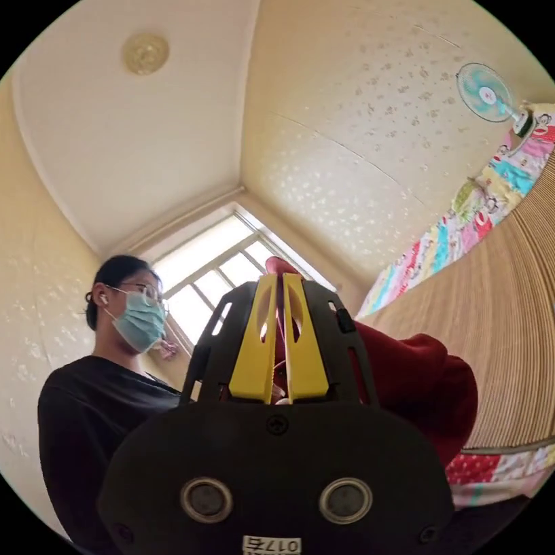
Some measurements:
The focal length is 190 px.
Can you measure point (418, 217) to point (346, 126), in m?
Measured in 3D, the distance from point (418, 217) to point (346, 126) is 1.446 m.

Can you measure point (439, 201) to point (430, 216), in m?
Measured in 3D, the distance from point (439, 201) to point (430, 216) is 0.227 m.

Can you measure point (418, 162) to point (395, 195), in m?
Measured in 3D, the distance from point (418, 162) to point (395, 195) is 0.536 m.

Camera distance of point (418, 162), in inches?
The distance from the camera to point (418, 162) is 60.2 in.

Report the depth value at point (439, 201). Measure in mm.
Measured from the camera, point (439, 201) is 1595 mm away.

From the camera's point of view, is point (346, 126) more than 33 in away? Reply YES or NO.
YES

